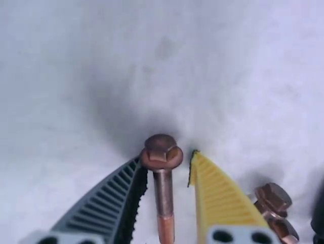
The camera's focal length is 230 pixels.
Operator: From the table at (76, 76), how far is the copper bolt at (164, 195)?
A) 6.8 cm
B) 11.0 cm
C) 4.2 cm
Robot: A
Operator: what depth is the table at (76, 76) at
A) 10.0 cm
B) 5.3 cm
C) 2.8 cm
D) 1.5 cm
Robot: A
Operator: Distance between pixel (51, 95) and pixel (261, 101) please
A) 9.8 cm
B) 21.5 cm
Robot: A
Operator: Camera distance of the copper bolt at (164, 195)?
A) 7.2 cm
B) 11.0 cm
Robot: B
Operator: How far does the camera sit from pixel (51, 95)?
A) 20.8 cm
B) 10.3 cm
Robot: B
